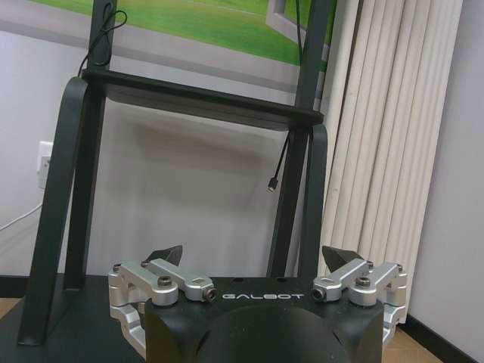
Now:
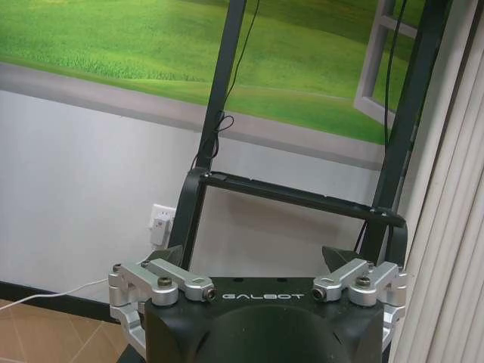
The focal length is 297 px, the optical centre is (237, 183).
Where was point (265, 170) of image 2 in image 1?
hidden
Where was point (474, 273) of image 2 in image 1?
[388, 182]
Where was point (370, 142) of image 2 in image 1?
[286, 62]
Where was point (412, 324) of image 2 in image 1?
[338, 240]
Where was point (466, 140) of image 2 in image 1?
[373, 49]
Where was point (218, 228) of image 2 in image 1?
[127, 166]
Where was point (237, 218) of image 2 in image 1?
[148, 153]
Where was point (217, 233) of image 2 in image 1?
[125, 171]
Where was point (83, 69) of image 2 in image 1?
out of view
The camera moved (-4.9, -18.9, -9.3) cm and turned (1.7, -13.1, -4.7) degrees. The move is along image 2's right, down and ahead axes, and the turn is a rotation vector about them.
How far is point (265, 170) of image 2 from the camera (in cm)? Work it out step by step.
Match in image 1: hidden, so can't triangulate
Depth ≈ 95.8 cm
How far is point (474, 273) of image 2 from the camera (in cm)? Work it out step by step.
Match in image 1: (388, 182)
Lens distortion: small
Without the rotation = (388, 182) rotated by (-1.7, 13.1, 4.7) degrees = (486, 209)
Shift in y = 209 - 273 = -64 px
Pixels from centre = 209 - 183 = 26 px
Depth = (focal length × move down - pixels from centre × move ahead) / shift = (297 × (-18.9) - 26 × (-9.3)) / (-64) = (-5613.3 - (-241.8)) / (-64) = -5371.5 / (-64) = 83.9 cm
